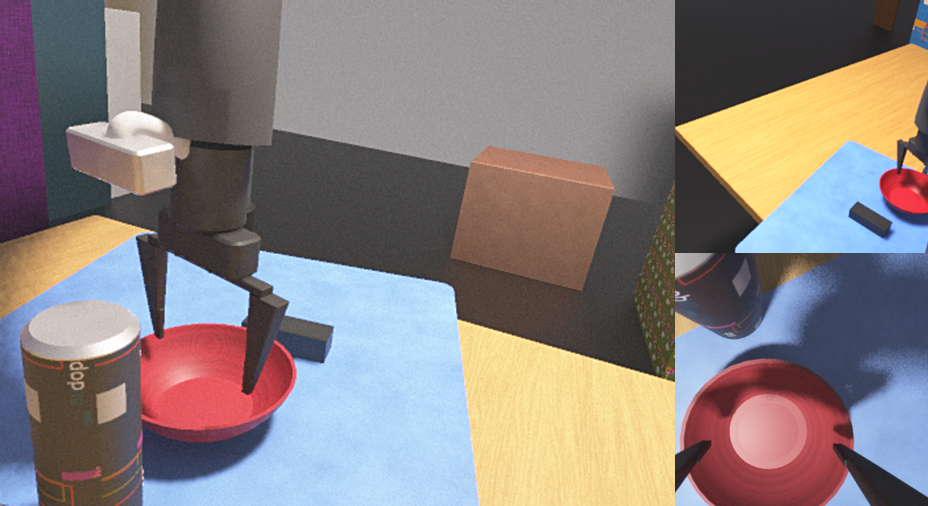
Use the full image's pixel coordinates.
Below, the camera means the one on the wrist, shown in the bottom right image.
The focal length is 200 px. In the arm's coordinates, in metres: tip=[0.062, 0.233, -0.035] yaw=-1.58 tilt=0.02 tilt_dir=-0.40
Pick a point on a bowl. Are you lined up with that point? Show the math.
Bowl: pixel (767, 439)
Going straight down, the gripper lands at: (772, 428)
Error right in the image ≈ -0.004 m
Error up in the image ≈ -0.011 m
Image right, in the arm's axes = (cos(yaw), sin(yaw)) = (cos(-1.58), sin(-1.58)) = (-0.009, -1.000)
Image up, in the arm's axes = (-sin(yaw), cos(yaw)) = (1.000, -0.009)
Move = error right × image right + error up × image up = -0.004 × (-0.009, -1.000) + (-0.011) × (1.000, -0.009) = (-0.011, 0.004) m
New position = tip + move = (0.062, 0.233) + (-0.011, 0.004) = (0.051, 0.237) m
Distance to move = √((-0.011)² + 0.004²) = 0.012 m
Lined up (within 0.02 m)? 0.012 < 0.02, so yes
